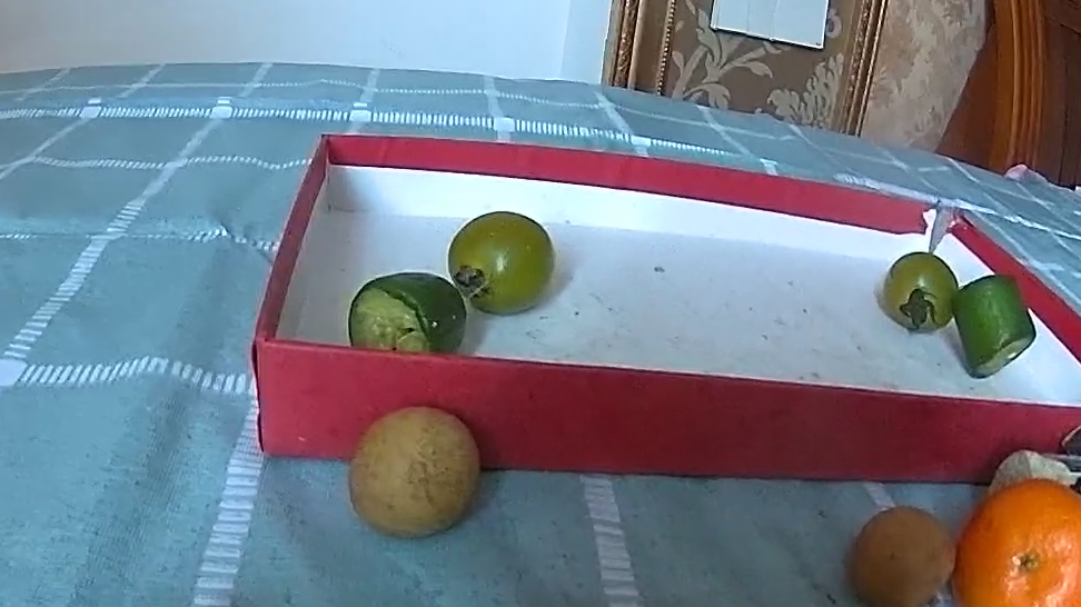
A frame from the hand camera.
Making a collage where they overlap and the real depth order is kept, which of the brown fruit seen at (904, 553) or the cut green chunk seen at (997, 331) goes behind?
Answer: The cut green chunk.
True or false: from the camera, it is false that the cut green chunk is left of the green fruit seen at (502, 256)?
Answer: True.
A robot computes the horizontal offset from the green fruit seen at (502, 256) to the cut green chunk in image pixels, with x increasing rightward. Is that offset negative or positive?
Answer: Positive.
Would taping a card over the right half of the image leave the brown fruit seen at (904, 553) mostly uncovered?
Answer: No.
